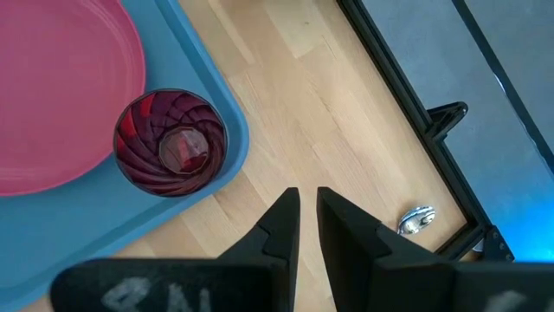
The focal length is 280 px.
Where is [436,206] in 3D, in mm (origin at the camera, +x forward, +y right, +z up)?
(413, 238, -75)

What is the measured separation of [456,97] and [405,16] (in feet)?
1.757

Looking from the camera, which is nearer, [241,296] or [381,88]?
[241,296]

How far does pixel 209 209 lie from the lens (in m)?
0.344

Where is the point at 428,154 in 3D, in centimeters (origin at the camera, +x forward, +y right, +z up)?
(41.2, 22.4, 0.1)

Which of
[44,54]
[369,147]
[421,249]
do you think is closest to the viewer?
[421,249]

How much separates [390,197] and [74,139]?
1.320 ft

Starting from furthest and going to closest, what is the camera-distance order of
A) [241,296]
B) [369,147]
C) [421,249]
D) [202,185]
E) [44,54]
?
[369,147], [44,54], [202,185], [421,249], [241,296]

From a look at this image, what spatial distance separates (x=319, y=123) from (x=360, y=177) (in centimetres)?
9.4

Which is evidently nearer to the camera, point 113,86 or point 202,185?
point 202,185

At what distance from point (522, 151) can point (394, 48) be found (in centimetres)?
102.8

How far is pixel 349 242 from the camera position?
0.228ft

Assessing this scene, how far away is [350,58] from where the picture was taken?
1.295 ft

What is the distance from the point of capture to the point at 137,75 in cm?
30.9

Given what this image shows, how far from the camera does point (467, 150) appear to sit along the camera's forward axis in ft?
5.184

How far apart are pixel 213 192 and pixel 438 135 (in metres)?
0.314

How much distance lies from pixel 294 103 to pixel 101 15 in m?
0.244

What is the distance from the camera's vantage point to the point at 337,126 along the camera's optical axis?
38.6cm

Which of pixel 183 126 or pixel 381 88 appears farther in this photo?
pixel 381 88

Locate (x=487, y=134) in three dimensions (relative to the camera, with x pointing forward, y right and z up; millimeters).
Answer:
(1619, 1232, 121)

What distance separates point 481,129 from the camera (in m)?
1.611

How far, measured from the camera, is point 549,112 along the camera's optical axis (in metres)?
1.734

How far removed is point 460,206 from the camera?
1.360ft
